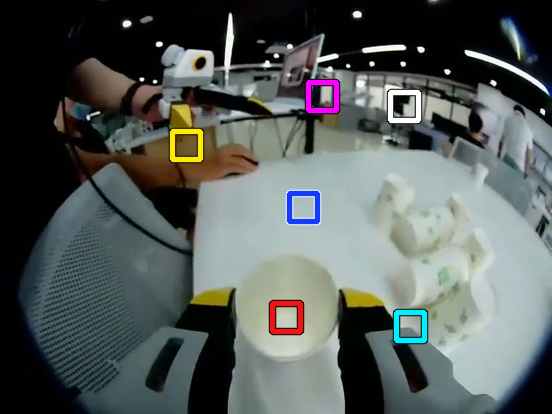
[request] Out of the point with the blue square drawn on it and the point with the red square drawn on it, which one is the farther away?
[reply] The more distant is the point with the blue square drawn on it.
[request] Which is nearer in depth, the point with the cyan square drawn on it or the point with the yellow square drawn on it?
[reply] The point with the cyan square drawn on it, I think.
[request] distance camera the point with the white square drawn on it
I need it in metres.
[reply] Around 3.17 m.
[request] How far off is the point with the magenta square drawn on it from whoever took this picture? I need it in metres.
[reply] The point with the magenta square drawn on it sits about 4.70 m away.
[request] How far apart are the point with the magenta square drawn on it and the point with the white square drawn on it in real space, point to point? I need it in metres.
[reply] ~2.52 m
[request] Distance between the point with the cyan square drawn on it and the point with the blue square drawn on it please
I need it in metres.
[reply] The distance is about 0.26 m.
